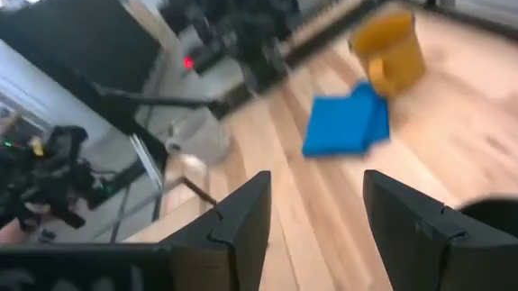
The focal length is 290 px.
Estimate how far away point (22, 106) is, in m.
3.175
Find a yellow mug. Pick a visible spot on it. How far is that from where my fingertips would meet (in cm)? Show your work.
Where the fingertips would meet: at (317, 180), depth ≈ 10.9 cm
Yellow mug: at (385, 31), depth ≈ 51.9 cm
Ahead = object depth - fingertip depth = 51.9 - 10.9 = 41.0 cm
Right of the fingertips ≈ 16.0 cm
Down from the fingertips ≈ -19.5 cm
Total distance = sqrt(ahead^2 + right^2 + down^2) = sqrt(41.0^2 + 16.0^2 + (-19.5)^2) = 48.1 cm
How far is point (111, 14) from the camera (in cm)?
393.5
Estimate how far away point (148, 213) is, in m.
0.679
